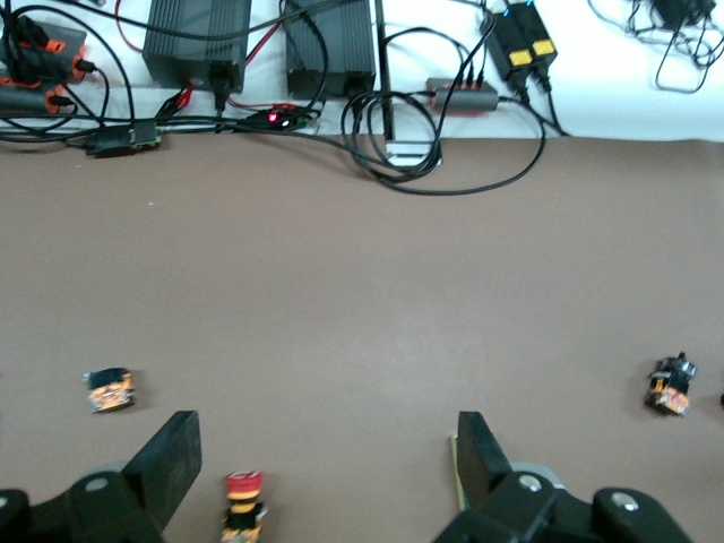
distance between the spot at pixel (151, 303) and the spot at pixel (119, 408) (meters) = 0.119
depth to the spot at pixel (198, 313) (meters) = 0.513
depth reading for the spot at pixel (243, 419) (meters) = 0.486
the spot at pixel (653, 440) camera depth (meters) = 0.533
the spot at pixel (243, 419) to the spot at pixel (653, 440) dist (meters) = 0.493
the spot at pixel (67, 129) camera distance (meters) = 0.552
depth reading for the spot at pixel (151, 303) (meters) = 0.510
